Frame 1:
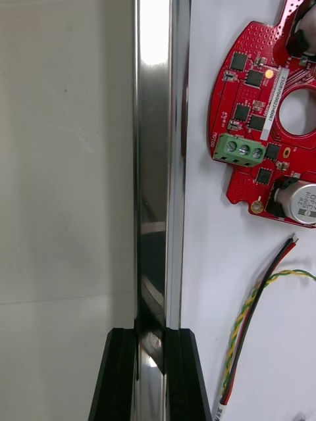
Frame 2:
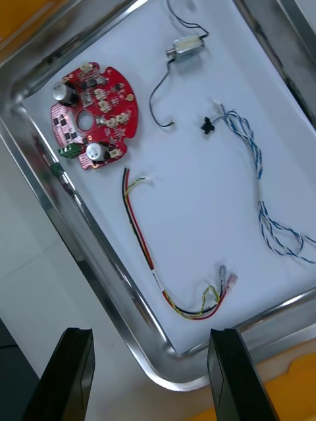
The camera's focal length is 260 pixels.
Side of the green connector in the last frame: left.
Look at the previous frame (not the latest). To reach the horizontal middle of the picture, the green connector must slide left.
